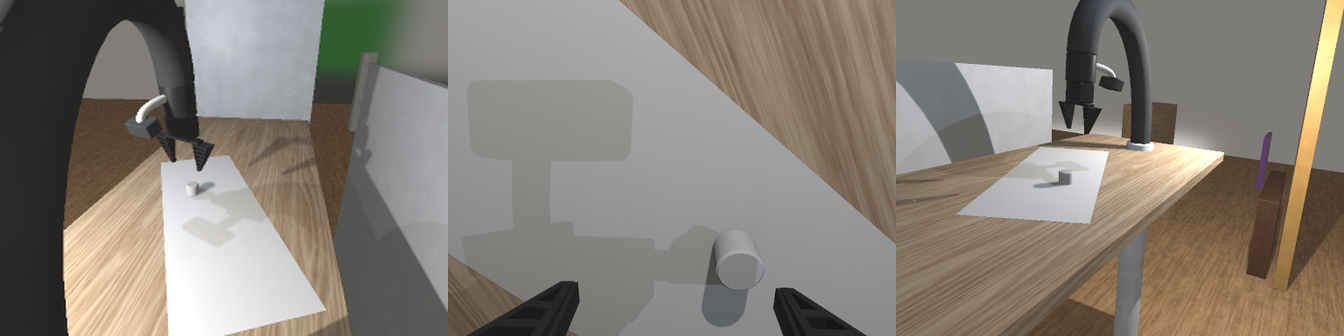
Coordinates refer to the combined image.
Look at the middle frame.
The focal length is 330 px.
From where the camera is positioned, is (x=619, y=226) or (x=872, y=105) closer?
(x=872, y=105)

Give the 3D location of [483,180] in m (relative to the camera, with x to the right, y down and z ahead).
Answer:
(-0.123, 0.008, 0.213)

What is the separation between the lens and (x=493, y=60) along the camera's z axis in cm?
18.7

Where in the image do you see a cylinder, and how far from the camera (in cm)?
[737,260], 19.6 cm

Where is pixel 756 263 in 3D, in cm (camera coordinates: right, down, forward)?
(5.1, 5.7, 19.6)

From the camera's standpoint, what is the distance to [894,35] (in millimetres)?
175

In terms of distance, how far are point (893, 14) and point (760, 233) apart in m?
0.147

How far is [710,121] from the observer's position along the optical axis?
7.65 inches

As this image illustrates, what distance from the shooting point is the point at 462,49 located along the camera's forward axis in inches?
7.30

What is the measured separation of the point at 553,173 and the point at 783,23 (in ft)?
0.535

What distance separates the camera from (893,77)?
0.182 metres

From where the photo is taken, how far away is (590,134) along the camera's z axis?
0.656 feet

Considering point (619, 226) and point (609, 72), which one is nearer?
point (609, 72)

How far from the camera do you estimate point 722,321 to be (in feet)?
0.806

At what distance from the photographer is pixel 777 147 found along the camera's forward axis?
0.198 meters

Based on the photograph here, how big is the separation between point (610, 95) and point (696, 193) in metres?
0.082

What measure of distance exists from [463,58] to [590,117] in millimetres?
79
